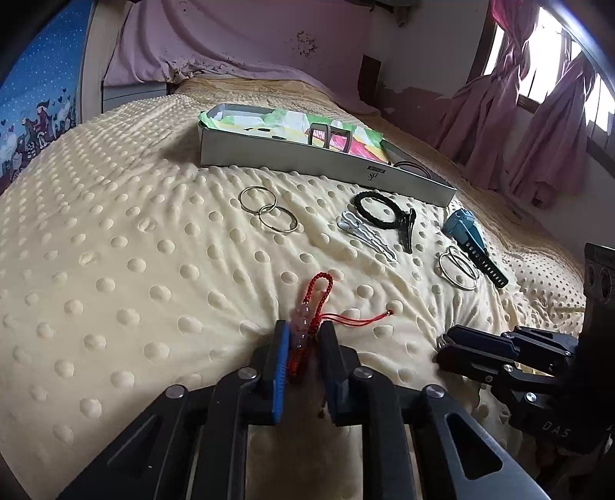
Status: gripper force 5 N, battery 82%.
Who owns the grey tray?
I can't tell from the photo.
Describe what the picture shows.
A robot gripper reaches toward a red cord with clear beads on a bumpy cream bed cover, with rings, hair clips, a black band, a blue-headed item and a grey tray further back, and purple curtains by a window.
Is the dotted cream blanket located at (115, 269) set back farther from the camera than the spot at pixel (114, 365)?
Yes
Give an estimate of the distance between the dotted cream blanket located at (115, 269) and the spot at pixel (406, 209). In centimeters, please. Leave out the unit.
25.9
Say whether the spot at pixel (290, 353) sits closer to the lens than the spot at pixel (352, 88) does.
Yes
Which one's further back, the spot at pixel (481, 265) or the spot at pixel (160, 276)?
spot at pixel (481, 265)
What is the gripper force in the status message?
5 N
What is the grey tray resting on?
The cream bedding
